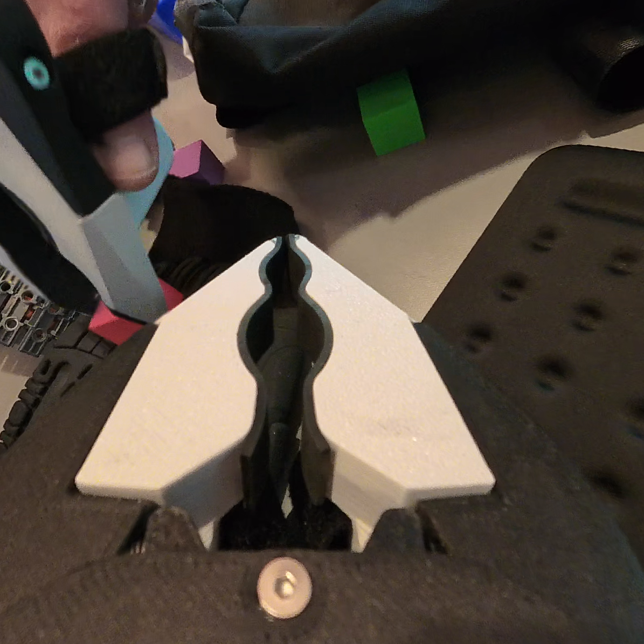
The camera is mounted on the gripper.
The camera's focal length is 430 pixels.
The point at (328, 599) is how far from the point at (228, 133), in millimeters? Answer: 280mm
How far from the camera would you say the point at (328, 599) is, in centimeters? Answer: 5.1cm
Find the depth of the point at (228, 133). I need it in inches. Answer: 10.8in
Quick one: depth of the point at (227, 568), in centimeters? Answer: 5.3cm
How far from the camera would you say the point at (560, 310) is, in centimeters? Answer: 14.4cm
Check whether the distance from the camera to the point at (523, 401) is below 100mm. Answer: No
